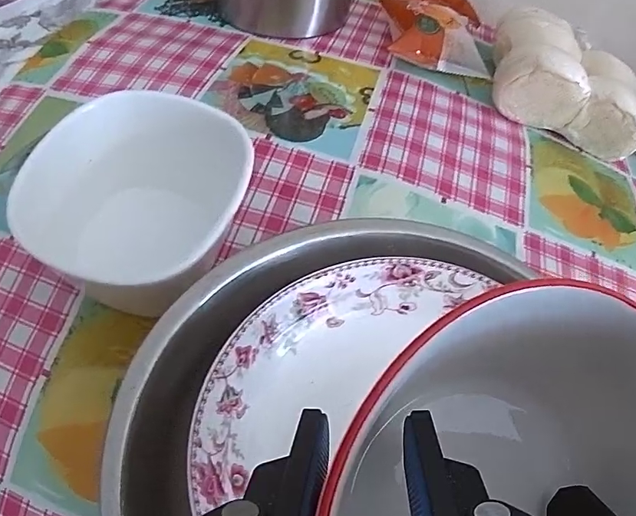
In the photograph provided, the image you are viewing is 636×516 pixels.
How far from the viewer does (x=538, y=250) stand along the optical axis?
0.298 m

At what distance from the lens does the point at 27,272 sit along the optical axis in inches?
9.03

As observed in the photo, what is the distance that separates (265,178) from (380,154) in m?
0.081

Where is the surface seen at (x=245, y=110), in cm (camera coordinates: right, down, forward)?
(-5.2, -10.2, 31.4)

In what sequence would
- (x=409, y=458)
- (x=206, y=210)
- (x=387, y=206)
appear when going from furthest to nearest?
(x=387, y=206), (x=206, y=210), (x=409, y=458)

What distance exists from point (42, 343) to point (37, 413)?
0.120 feet

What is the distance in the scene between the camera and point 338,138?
1.038 feet

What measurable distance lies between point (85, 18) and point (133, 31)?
0.066m

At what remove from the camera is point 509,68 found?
0.331 m

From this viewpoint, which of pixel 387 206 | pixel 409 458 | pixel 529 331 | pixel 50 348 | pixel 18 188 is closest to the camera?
pixel 409 458

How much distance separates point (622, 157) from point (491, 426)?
1.122 ft

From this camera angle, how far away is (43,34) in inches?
13.55

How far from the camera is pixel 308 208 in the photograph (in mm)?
281

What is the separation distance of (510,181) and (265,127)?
0.180m

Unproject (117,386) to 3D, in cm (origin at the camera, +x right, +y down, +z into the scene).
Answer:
(-9.8, 6.0, 20.8)

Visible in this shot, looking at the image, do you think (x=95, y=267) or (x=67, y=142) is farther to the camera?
(x=95, y=267)

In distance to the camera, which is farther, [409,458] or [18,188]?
[18,188]

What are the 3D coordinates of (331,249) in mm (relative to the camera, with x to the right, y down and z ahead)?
(6, -4, 203)

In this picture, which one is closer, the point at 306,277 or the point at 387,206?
the point at 306,277

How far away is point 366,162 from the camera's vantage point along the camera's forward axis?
0.307 meters

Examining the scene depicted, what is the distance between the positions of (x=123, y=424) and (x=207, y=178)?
0.139 m

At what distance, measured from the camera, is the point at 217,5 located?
0.382 m

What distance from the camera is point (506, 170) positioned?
32.7 cm
